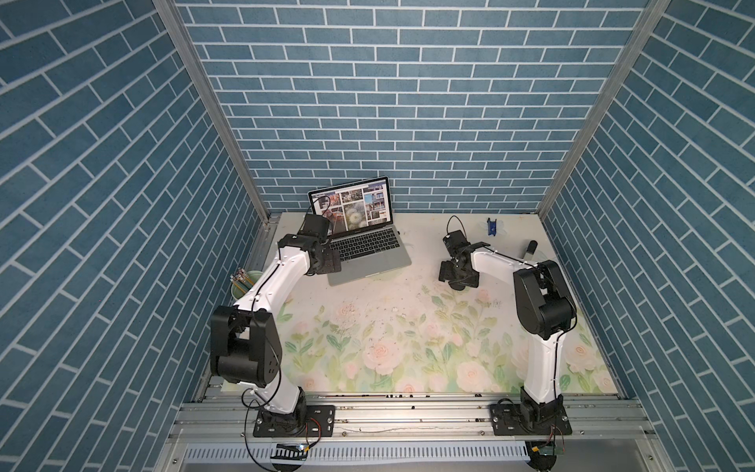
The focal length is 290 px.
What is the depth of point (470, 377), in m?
0.83
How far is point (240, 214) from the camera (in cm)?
108.7
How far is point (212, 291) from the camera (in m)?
0.91
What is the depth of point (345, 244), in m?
1.12
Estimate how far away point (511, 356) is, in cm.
86.1
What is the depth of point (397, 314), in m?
0.95
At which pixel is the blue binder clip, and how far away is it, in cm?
(492, 225), 117.4 cm
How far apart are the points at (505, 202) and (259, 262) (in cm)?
102.6
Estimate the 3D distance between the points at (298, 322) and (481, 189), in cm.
84.5
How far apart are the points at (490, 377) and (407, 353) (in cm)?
24.2
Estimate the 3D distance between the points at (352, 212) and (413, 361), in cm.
57.2
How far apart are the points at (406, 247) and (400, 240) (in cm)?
4.1
